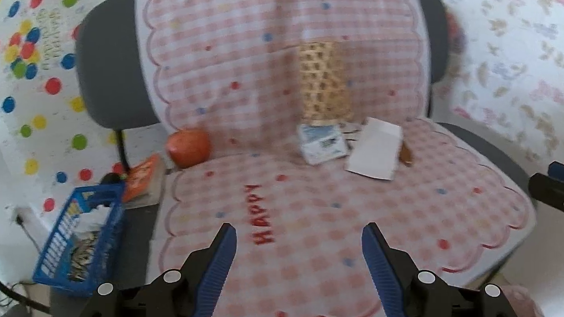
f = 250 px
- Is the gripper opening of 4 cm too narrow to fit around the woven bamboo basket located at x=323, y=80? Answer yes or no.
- yes
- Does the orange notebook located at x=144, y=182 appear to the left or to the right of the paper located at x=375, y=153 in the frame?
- left
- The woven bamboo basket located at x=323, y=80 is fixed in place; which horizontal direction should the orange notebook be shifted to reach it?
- right
